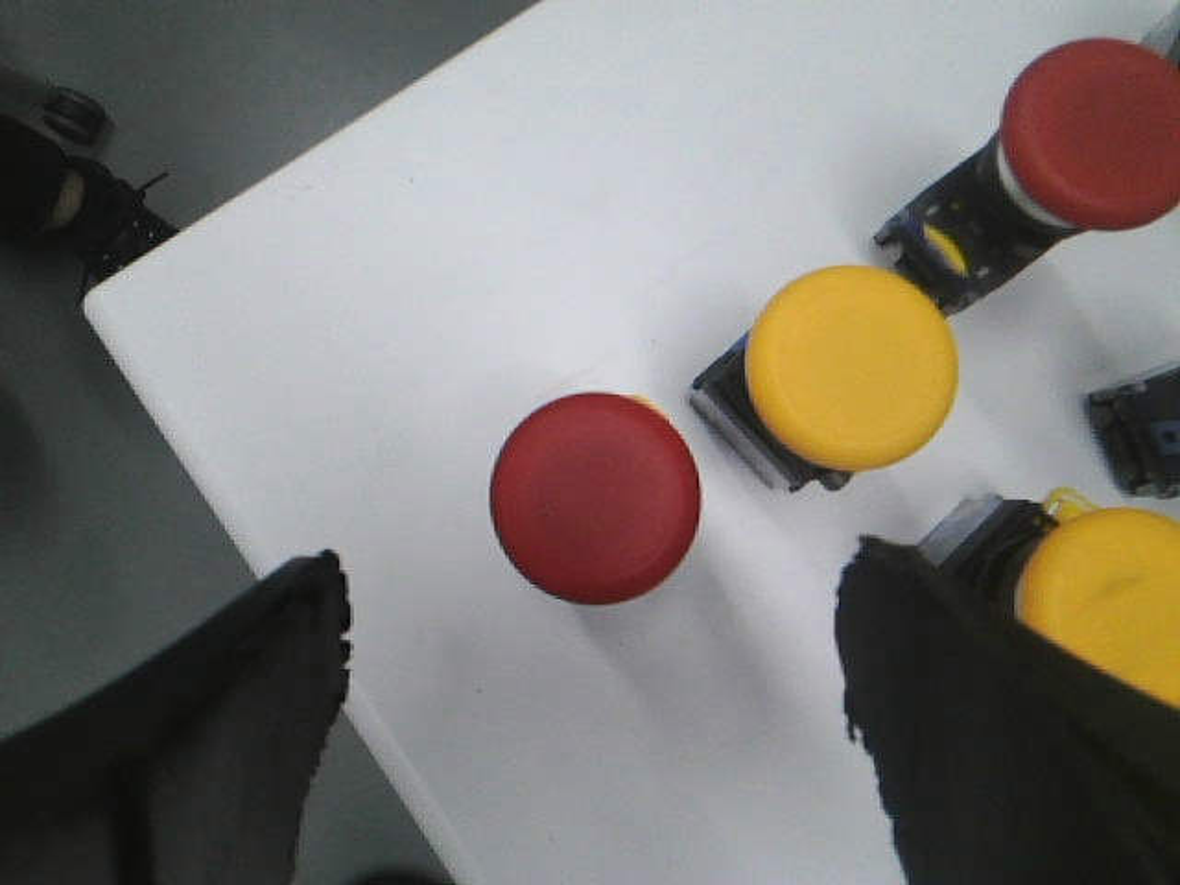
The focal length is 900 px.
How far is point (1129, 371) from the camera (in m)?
0.241
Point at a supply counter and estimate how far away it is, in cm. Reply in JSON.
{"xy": [554, 222], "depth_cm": 24.5}
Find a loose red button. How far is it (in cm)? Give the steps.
Pixel: (594, 496)
Opposite edges: (489, 498), (701, 498)
Apparent span = 701 − 489 = 212 px
Physical span ≈ 3.8 cm
Distance = focal length × physical span / apparent span = 900 × 3.8 / 212 = 16.1 cm
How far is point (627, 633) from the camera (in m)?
0.231
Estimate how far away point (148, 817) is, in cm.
6.9
